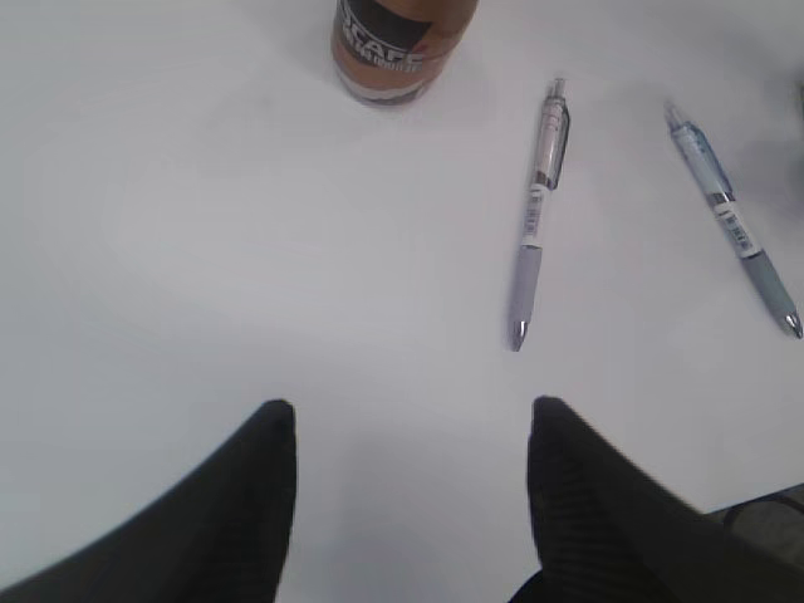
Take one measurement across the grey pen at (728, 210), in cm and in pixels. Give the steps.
Real size ≈ 14.5 cm
Edge pixels: (670, 103), (798, 337)
Size in the image = √((798 − 670)² + (337 − 103)²) = 267 px
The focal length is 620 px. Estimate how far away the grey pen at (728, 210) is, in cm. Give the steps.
Distance from the camera = focal length × real size / size in the image = 620 × 14.5 / 267 = 33.7 cm
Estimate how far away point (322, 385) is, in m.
0.288
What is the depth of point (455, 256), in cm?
30.6
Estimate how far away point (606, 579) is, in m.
0.081
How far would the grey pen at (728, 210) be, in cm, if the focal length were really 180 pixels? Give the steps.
Distance from the camera = focal length × real size / size in the image = 180 × 14.5 / 267 = 9.8 cm
